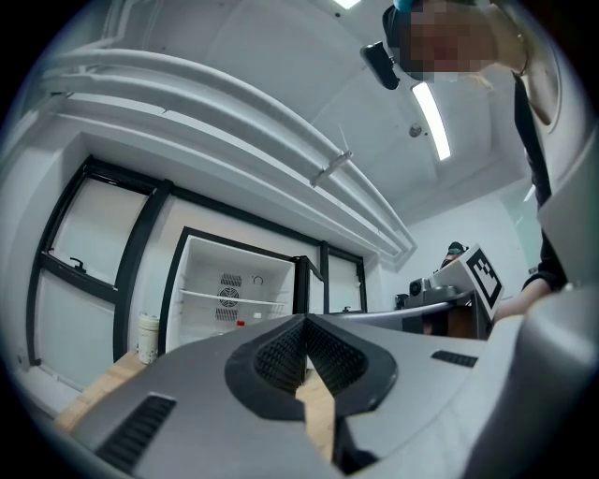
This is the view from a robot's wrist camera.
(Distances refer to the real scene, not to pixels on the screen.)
How much is the distance from point 189,308 to point 220,172? Answer: 34.9in
I'd like to know the distance between point 282,123 and point 176,196. Answer: 38.9in
How far away from the viewer does point 176,196 sit? Answer: 35.6in
